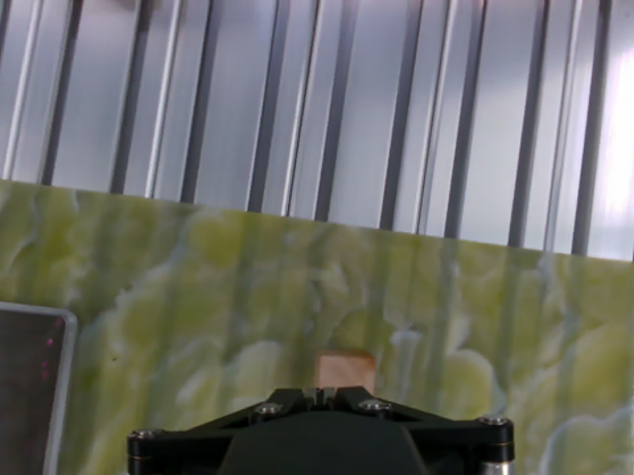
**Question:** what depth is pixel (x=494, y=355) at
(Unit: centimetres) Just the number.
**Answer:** 35.8

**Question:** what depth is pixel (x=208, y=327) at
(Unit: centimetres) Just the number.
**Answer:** 34.6

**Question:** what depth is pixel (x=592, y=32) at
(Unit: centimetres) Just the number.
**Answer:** 37.7

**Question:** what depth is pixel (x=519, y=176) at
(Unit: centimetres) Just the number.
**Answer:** 36.8

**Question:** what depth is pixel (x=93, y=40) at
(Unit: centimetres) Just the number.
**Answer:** 35.4

